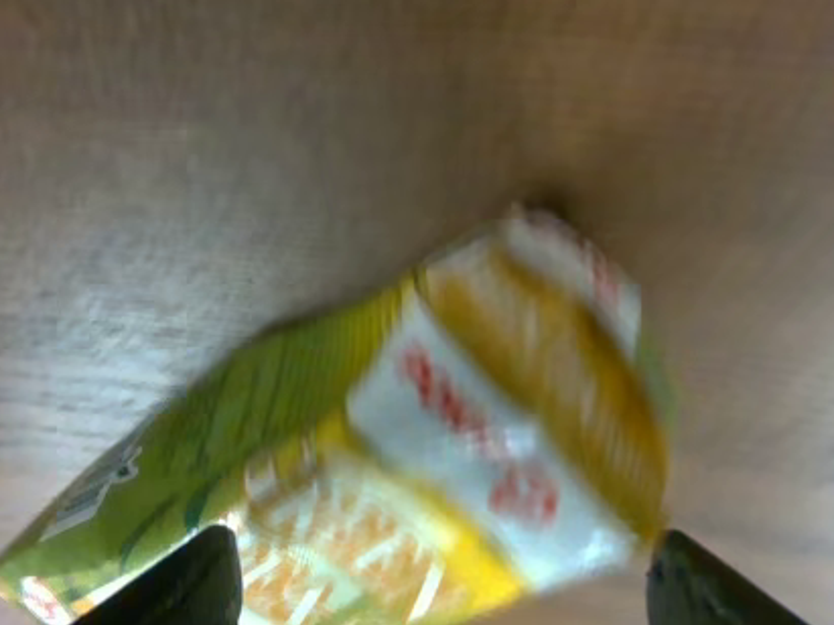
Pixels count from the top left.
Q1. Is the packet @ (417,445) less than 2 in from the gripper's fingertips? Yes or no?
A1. yes

